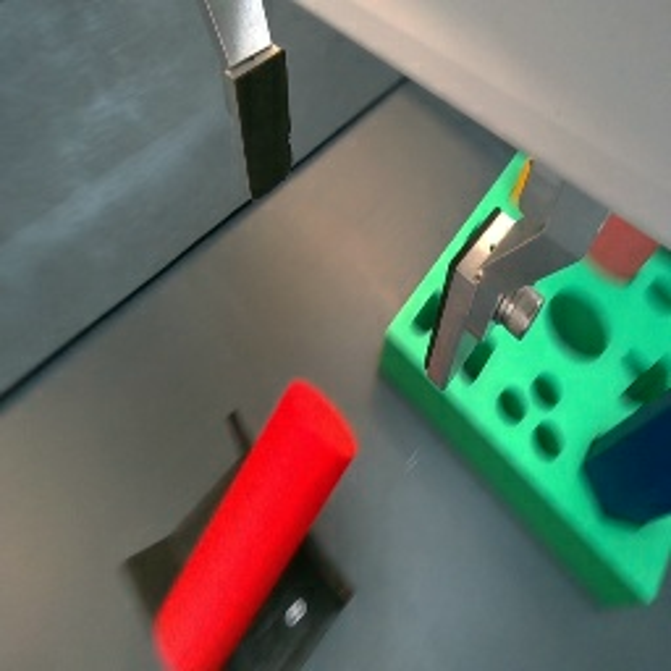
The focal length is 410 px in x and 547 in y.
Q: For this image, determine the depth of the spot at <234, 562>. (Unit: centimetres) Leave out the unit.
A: 23
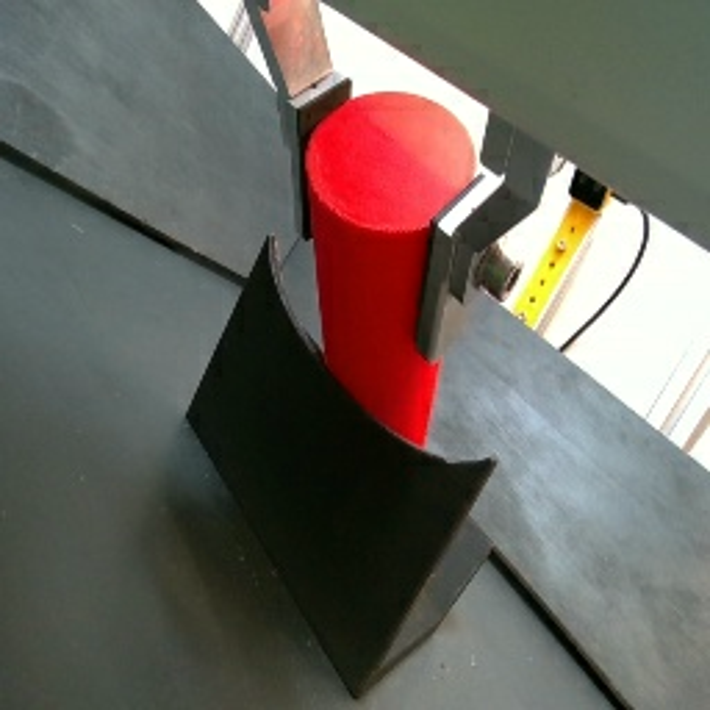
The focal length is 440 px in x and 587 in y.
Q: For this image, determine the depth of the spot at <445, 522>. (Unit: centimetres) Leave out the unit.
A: 14
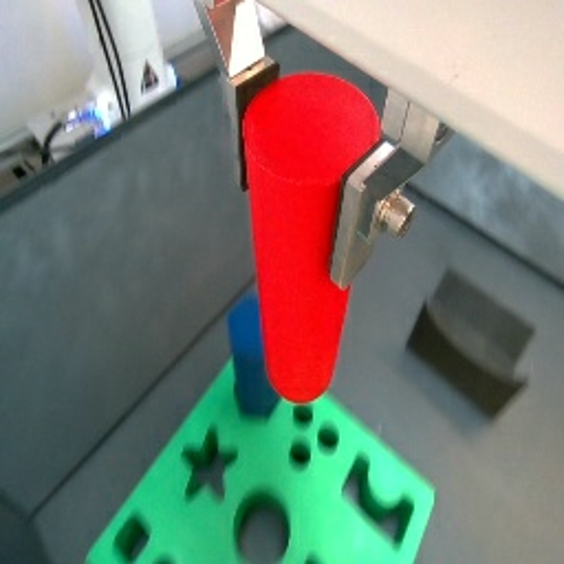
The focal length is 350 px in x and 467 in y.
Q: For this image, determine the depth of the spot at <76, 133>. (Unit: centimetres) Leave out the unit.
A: 58
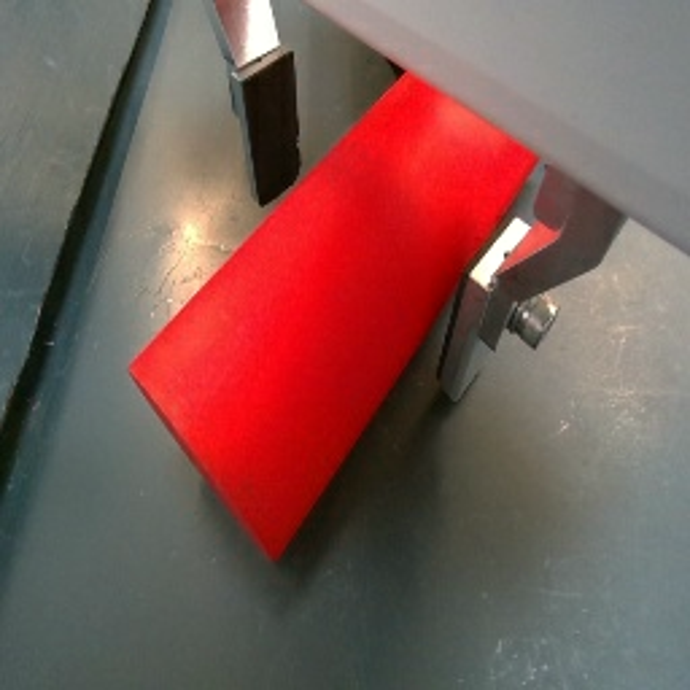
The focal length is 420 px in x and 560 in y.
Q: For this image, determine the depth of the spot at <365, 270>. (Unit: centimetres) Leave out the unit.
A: 10
